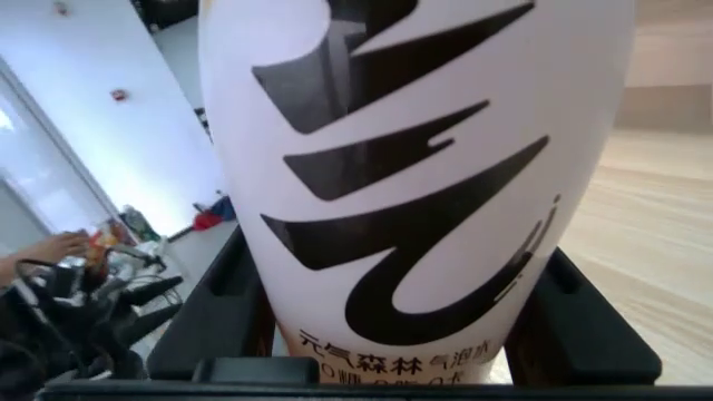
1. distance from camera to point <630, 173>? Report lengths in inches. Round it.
Roughly 15 inches.
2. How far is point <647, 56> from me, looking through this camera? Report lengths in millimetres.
The camera is 523 millimetres from point <647, 56>.
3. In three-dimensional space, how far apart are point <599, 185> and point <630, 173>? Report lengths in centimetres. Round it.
3 centimetres or so.
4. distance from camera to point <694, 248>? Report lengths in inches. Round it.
I'd say 11 inches.
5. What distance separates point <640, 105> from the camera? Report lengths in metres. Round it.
It's roughly 0.50 metres from the lens.
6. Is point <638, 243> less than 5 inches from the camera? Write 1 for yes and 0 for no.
0
